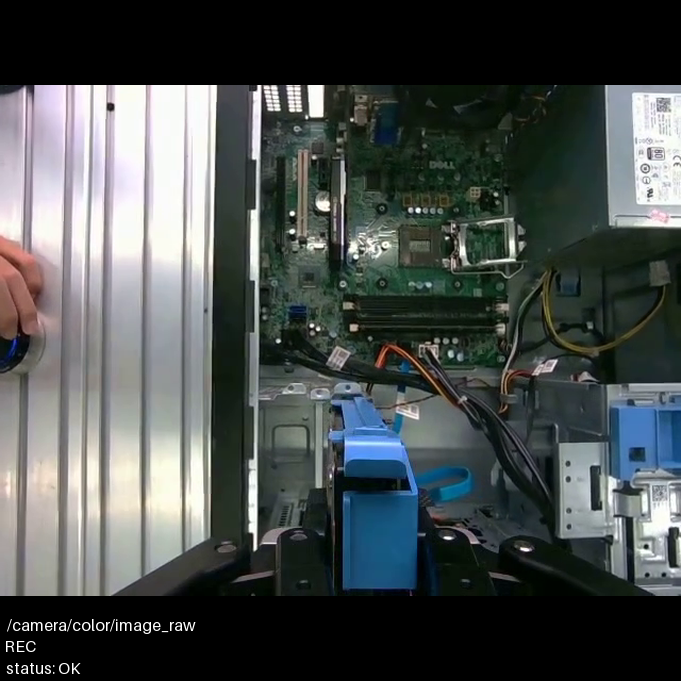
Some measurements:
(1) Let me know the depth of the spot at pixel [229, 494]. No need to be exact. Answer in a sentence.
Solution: The image puts the spot at pixel [229, 494] at a depth of 25 cm.
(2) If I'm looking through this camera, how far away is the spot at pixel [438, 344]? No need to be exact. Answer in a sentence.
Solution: From the viewpoint of this photo, the spot at pixel [438, 344] is 41 cm away.
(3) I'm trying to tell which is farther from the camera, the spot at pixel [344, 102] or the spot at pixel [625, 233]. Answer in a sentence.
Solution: Looking at the spot at pixel [344, 102] and the spot at pixel [625, 233], the one further back is the spot at pixel [344, 102].
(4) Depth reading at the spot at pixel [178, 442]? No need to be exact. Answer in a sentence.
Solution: By my estimate, the spot at pixel [178, 442] is 42 cm from the camera.
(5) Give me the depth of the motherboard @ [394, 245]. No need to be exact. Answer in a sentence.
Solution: By my estimate, the motherboard @ [394, 245] is 42 cm from the camera.
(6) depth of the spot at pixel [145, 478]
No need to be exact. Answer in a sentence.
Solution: The range from the camera to the spot at pixel [145, 478] is 42 cm.
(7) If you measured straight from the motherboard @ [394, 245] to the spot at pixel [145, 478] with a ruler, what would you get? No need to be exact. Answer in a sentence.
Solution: As the crow flies, the motherboard @ [394, 245] to the spot at pixel [145, 478] is 34 cm.
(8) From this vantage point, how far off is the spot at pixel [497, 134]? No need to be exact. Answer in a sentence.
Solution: From the viewpoint of this photo, the spot at pixel [497, 134] is 42 cm away.
